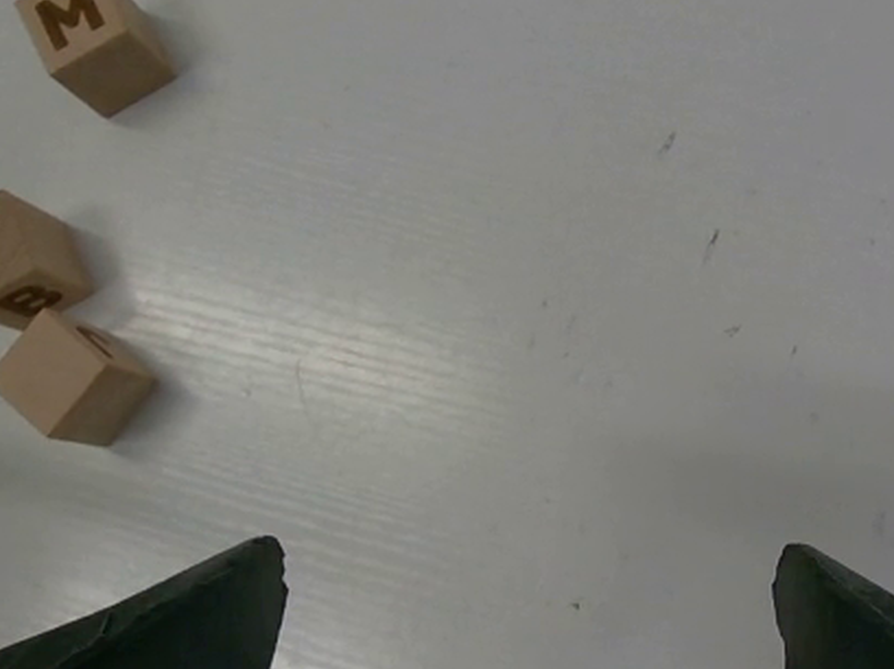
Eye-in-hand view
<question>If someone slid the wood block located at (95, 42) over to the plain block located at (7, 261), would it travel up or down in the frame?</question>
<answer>down</answer>
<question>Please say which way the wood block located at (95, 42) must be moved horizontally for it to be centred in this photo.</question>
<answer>right</answer>
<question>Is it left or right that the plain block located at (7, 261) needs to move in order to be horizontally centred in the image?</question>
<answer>right</answer>
